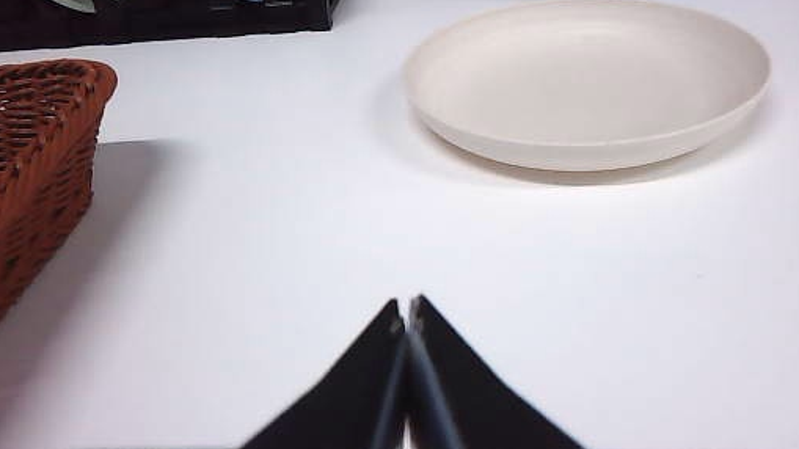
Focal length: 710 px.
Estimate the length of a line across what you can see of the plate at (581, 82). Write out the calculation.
Real size ≈ 19.3 cm
Edge pixels: (405, 84), (766, 84)
Size in the image = 766 - 405 = 361 px
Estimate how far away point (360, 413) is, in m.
0.087
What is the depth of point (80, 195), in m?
0.364
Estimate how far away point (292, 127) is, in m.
0.439
